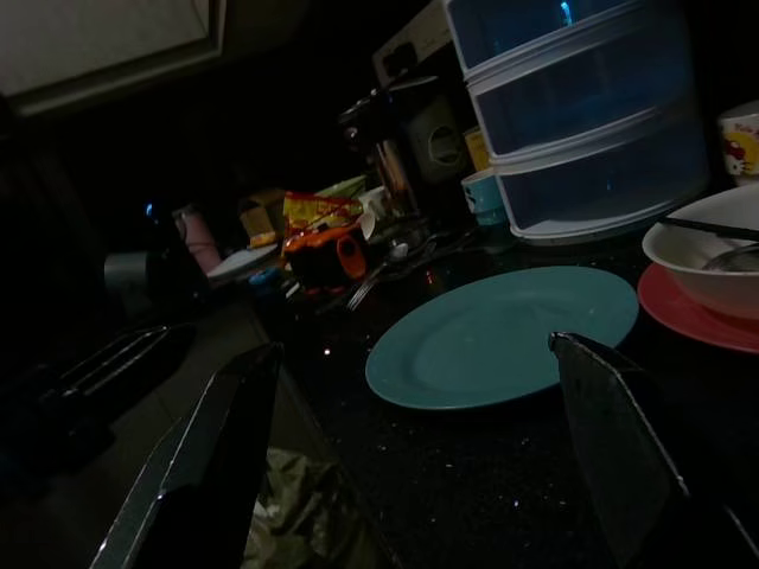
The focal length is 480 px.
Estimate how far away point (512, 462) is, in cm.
25.6
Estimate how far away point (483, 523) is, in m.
0.226
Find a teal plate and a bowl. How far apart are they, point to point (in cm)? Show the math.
Teal plate: pixel (470, 349), depth ≈ 39.7 cm
Bowl: pixel (681, 249), depth ≈ 33.8 cm
Difference in the image plane ≈ 15.9 cm
Depth difference = 39.7 - 33.8 = 5.9 cm
Straight-line distance = √(difference in the image plane² + depth difference²) = √(15.9² + 5.9²) = 17.0 cm
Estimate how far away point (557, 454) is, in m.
0.250
